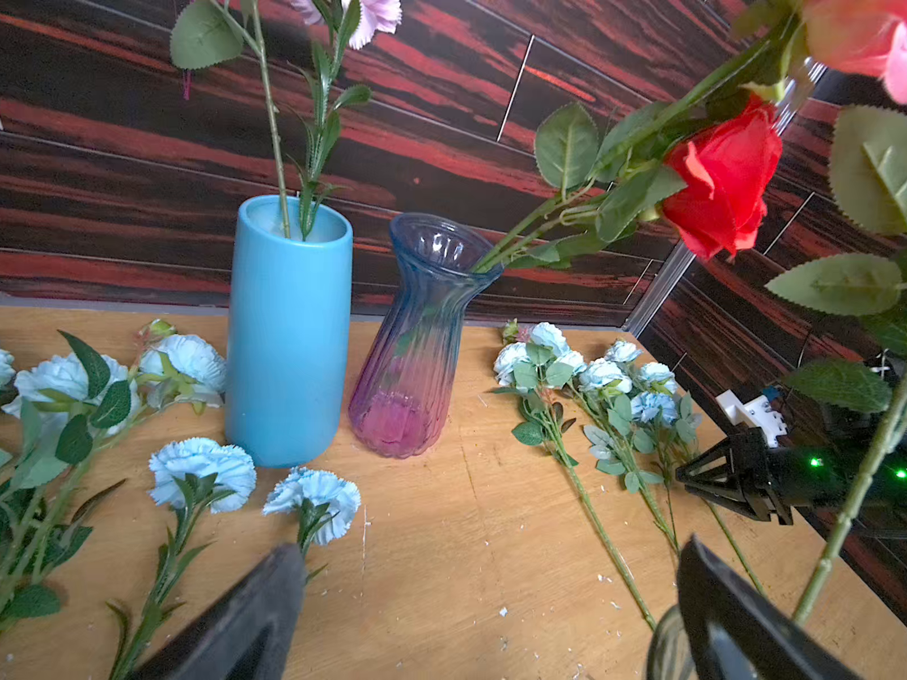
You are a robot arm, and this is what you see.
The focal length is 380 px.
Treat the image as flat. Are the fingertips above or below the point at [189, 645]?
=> Above.
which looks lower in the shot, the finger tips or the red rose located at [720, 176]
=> The finger tips.
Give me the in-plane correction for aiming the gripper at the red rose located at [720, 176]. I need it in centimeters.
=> right: 11.2, up: 7.3
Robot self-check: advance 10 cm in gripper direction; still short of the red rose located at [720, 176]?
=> Yes.
